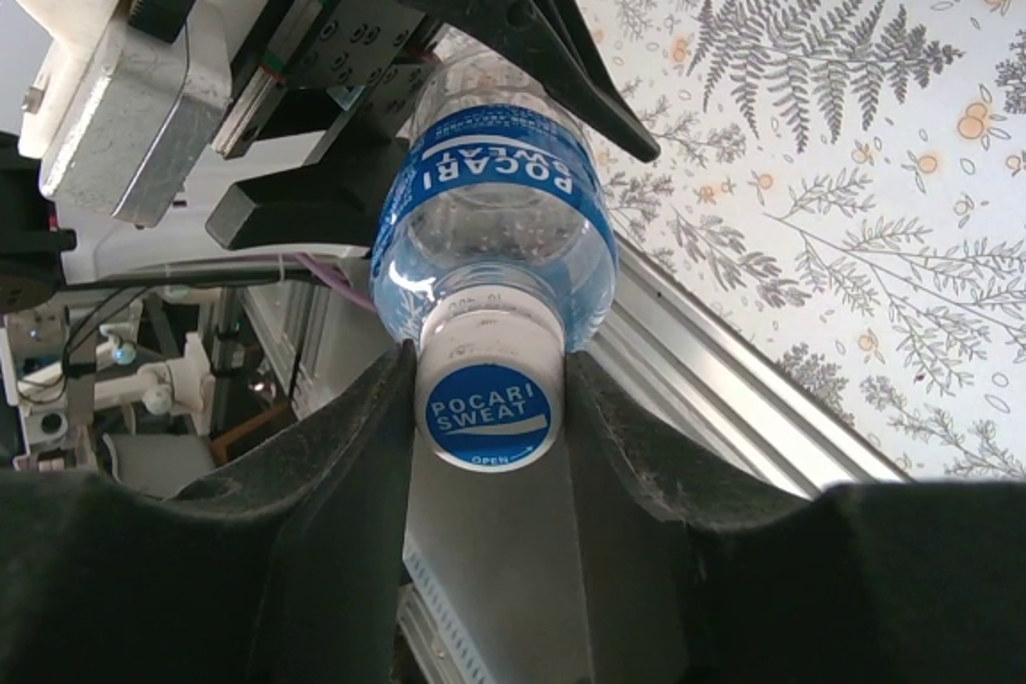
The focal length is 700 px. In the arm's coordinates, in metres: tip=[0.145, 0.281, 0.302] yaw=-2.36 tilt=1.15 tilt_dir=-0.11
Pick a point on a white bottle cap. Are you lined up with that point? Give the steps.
White bottle cap: at (488, 405)
Spot straight below the gripper: (1012, 283)
Error right in the picture ≈ 0.012 m, after correcting for the viewing angle (in raw pixels, the point is left of the landing spot)
Error up in the picture ≈ -0.006 m
Picture right, in the arm's axes = (cos(yaw), sin(yaw)) = (cos(-2.36), sin(-2.36)) = (-0.710, -0.704)
Picture up, in the arm's axes = (-sin(yaw), cos(yaw)) = (0.704, -0.710)
Move = error right · picture right + error up · picture up = 0.012 · (-0.710, -0.704) + (-0.006) · (0.704, -0.710) = (-0.013, -0.004) m
Target = tip + move = (0.145, 0.281) + (-0.013, -0.004) = (0.132, 0.277) m
Length of the move = √((-0.013)² + (-0.004)²) = 0.014 m
Lined up (within 0.02 m)? 0.014 < 0.02, so yes
